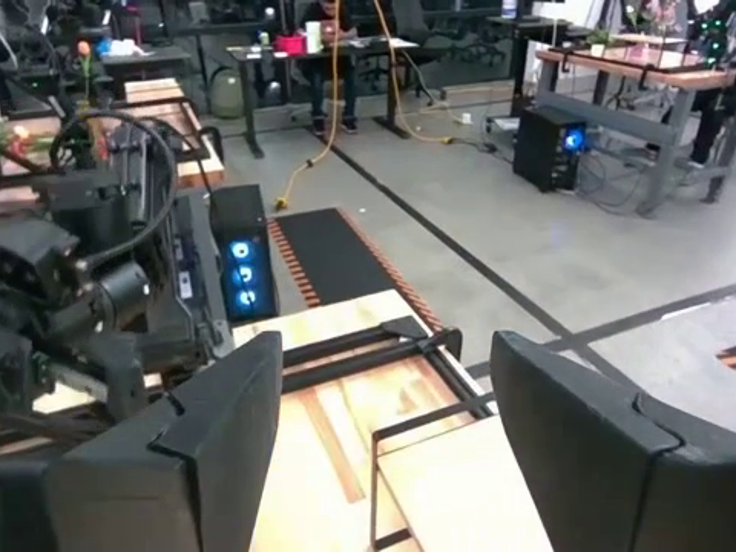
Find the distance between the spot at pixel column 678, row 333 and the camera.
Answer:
Close to 7.1 ft.
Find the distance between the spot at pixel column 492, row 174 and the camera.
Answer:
Close to 12.0 ft.
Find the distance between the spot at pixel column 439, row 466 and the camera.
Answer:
Close to 1.5 ft.
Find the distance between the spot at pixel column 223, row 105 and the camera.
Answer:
Close to 15.5 ft.
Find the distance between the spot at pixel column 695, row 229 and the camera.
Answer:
Close to 9.6 ft.
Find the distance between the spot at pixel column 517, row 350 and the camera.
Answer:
Close to 0.3 ft.
